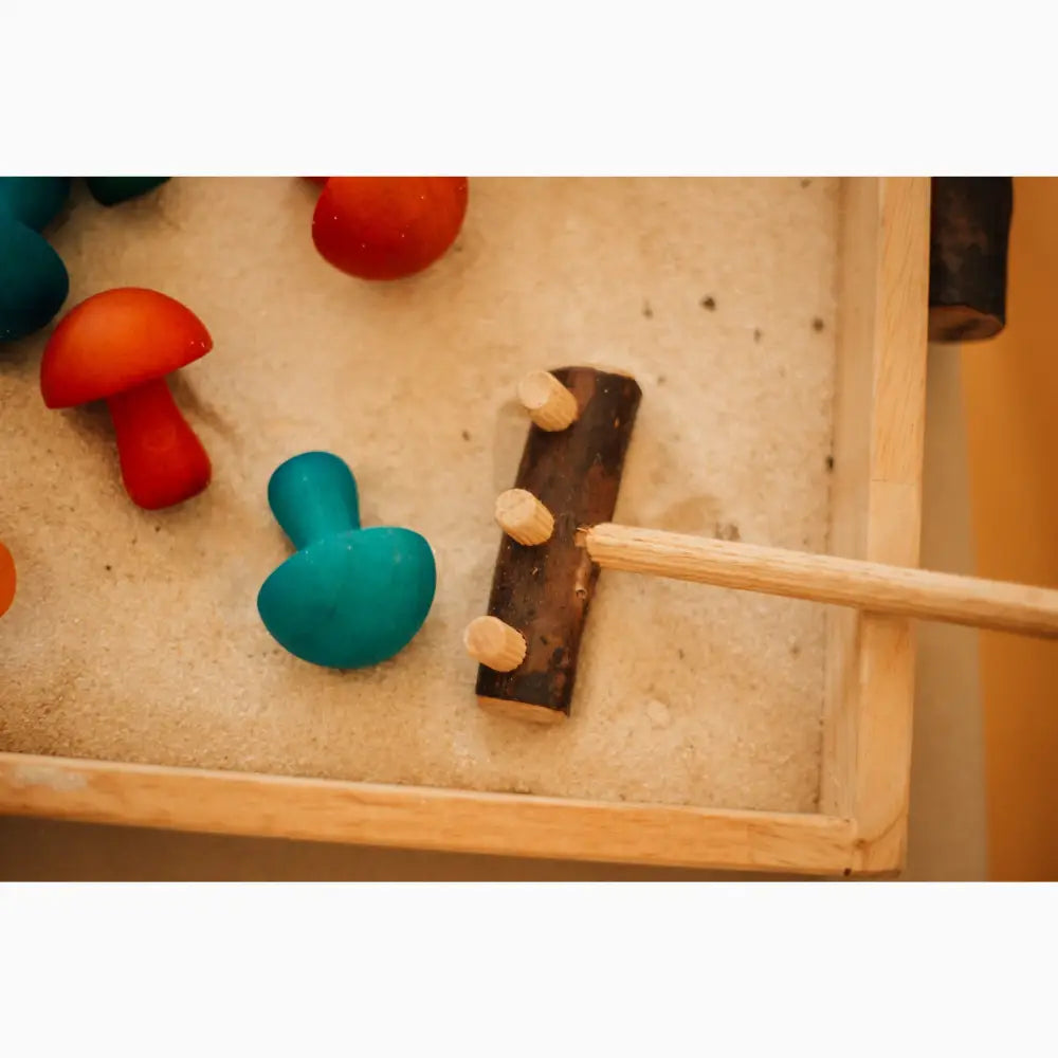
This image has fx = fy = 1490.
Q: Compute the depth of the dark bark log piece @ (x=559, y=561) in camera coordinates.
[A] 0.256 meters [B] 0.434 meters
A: B
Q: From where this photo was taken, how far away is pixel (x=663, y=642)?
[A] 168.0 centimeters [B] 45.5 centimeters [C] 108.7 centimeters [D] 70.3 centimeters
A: B
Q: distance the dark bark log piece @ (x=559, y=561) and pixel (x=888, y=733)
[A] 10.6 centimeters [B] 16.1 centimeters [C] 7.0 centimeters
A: A
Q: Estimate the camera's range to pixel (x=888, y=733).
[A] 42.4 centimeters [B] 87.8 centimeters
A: A
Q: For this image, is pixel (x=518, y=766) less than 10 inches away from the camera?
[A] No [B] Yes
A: A
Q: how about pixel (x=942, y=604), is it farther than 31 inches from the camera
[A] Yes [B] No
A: B
